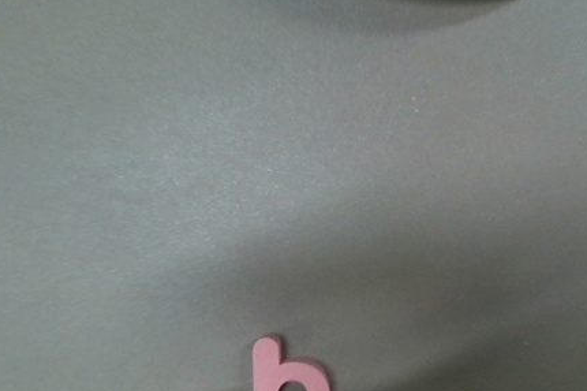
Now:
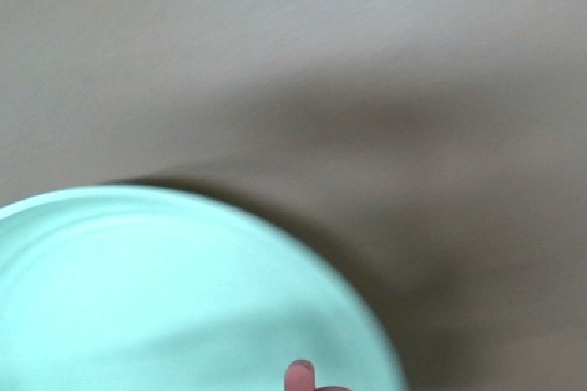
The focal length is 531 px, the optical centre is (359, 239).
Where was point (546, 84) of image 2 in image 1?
out of view
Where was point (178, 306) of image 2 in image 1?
out of view
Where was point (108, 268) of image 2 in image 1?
out of view
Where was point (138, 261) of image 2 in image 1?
out of view
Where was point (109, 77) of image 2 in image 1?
out of view
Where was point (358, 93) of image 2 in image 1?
out of view
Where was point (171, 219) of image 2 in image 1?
out of view
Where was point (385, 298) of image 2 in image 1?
out of view
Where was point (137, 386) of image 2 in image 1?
out of view
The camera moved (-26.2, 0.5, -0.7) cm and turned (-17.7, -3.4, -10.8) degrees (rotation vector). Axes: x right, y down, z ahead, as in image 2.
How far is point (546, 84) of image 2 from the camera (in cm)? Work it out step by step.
Match in image 1: out of view, so can't triangulate
Depth: about 18.7 cm
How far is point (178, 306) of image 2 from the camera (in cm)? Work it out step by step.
Match in image 1: out of view, so can't triangulate
Depth: about 21.1 cm
